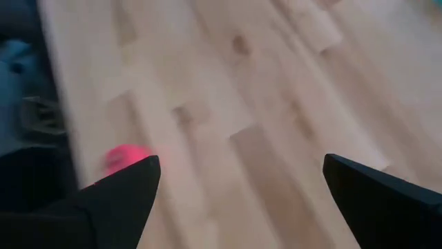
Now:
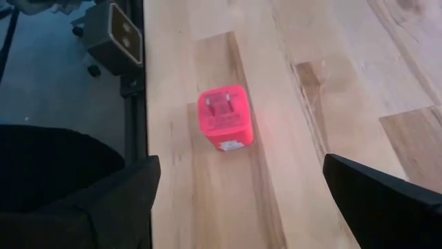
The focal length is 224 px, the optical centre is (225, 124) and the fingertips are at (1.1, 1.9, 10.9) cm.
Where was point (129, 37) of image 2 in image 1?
[47, 116]
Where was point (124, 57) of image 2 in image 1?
[47, 135]
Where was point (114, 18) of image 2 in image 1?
[31, 109]
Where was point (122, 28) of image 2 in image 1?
[39, 113]
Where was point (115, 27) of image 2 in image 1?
[33, 116]
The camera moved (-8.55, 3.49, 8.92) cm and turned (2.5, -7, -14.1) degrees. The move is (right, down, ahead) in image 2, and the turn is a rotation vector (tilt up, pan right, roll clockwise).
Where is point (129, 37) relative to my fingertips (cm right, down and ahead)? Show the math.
Same point in image 1: (47, 116)
Lens distortion: small
With the camera's turn undone = (47, 116) rotated by (-2.5, 7, 14.1) degrees = (94, 90)
Disparity in y = 90 - 37 = 53 px
Pixels from centre = 90 - 124 = -34 px
Depth = (focal length * move down - pixels from centre * move ahead) / disparity = (224 * 3.49 - (-34) * 8.92) / 53 = (781.76 - (-303.28)) / 53 = 1085.04 / 53 = 20.5 cm
Right of the camera = (x - centre x) * depth / focal length = (129 - 225) * 20.5 / 224 = -8.8 cm
Down from the camera = (y - centre y) * depth / focal length = (37 - 124) * 20.5 / 224 = -8.0 cm
From the fingertips = (right, down, depth) - fingertips = (-8.8, -8.0, 20.5) - (1.1, 1.9, 10.9) = (-9.9, -9.9, 9.6) cm
If I closed now, would that point be between the fingertips? no
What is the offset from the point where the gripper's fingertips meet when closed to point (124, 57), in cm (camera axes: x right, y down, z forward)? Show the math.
Same point in image 1: (47, 135)
Lens distortion: small
With the camera's turn undone = (47, 135) rotated by (-2.5, 7, 14.1) degrees = (89, 106)
Disparity in y = 106 - 57 = 49 px
Pixels from centre = 106 - 124 = -18 px
Depth = (focal length * move down - pixels from centre * move ahead) / disparity = (224 * 3.49 - (-18) * 8.92) / 49 = (781.76 - (-160.56)) / 49 = 942.32 / 49 = 19.2 cm
Right of the camera = (x - centre x) * depth / focal length = (124 - 225) * 19.2 / 224 = -8.7 cm
Down from the camera = (y - centre y) * depth / focal length = (57 - 124) * 19.2 / 224 = -5.7 cm
From the fingertips = (right, down, depth) - fingertips = (-8.7, -5.7, 19.2) - (1.1, 1.9, 10.9) = (-9.8, -7.6, 8.3) cm
If I closed now, would that point be between the fingertips? no
